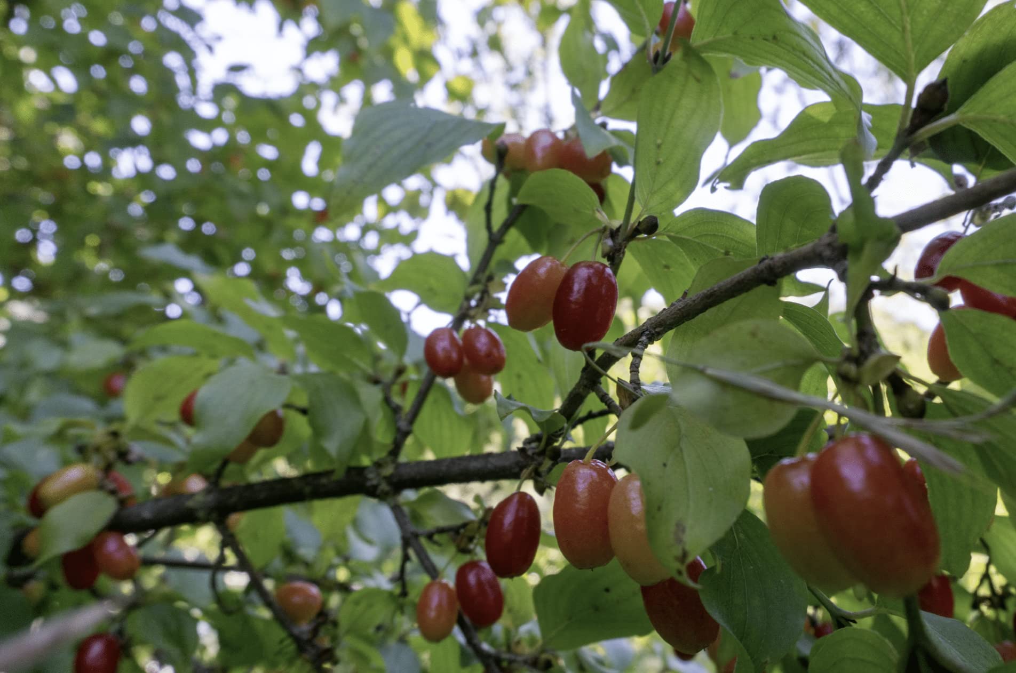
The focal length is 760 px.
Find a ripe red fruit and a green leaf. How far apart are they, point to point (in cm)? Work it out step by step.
Ripe red fruit: pixel (874, 515), depth ~ 9.3 cm
Green leaf: pixel (683, 480), depth ~ 11.6 cm
Gap across the image ~ 1.8 cm
Depth gap = 11.6 - 9.3 = 2.3 cm
Straight-line distance = sqrt(gap across the image**2 + depth gap**2) = sqrt(1.8**2 + 2.3**2) = 2.9 cm
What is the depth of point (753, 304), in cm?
12.5
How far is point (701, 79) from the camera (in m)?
0.16
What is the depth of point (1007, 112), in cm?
13.2
